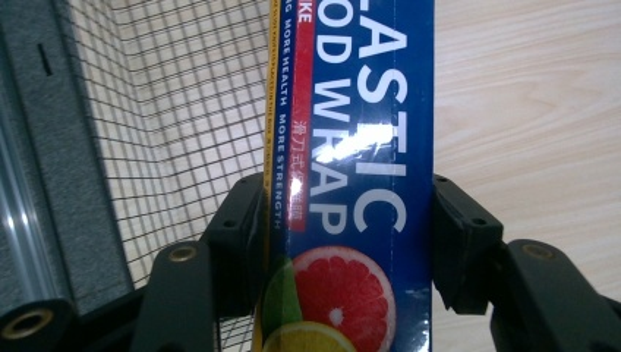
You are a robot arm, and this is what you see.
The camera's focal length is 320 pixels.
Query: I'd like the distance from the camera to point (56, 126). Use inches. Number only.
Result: 37.0
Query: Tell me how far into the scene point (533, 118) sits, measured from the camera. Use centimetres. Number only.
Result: 26.0
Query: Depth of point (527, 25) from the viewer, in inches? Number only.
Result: 10.3
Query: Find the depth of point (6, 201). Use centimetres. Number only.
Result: 93.1
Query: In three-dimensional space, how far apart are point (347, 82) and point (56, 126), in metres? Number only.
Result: 1.155
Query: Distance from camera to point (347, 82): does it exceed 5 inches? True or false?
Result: False
